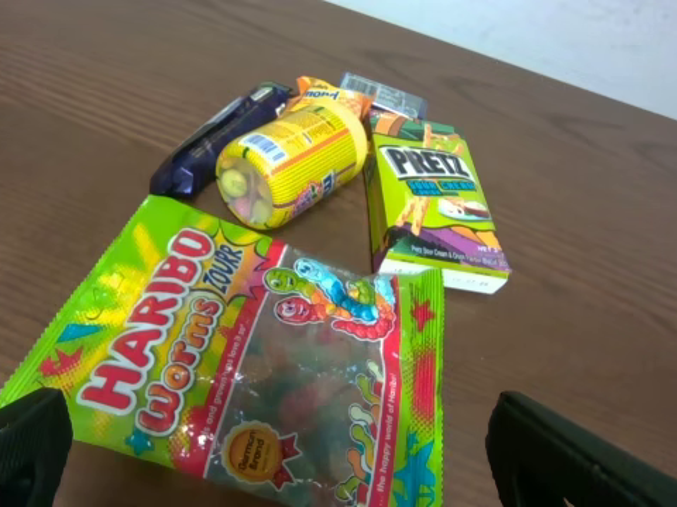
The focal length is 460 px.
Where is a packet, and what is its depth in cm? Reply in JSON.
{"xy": [241, 361], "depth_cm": 20.8}
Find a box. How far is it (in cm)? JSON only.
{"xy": [430, 213], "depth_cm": 28.5}
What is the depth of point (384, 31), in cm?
52.4
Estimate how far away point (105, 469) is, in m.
0.188
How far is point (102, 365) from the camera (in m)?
0.201
